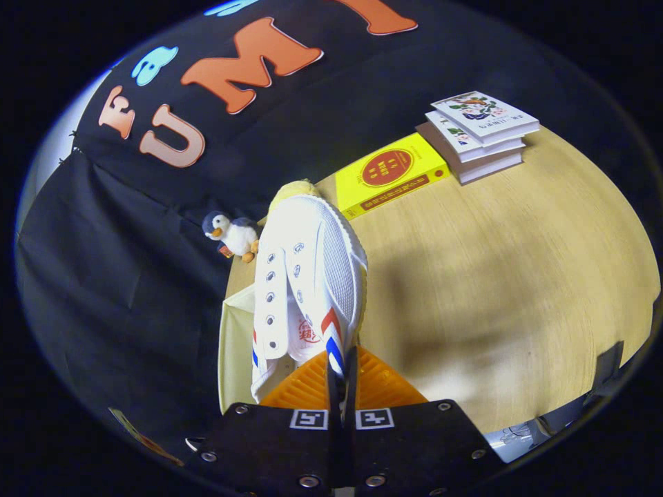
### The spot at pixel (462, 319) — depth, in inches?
10.3

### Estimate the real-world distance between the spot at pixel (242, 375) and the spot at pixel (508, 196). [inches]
23.6

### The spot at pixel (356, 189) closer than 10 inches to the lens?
No.

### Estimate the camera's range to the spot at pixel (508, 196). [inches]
12.1

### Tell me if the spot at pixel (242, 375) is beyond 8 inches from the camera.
Yes.

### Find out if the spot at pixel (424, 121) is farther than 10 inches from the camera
Yes.

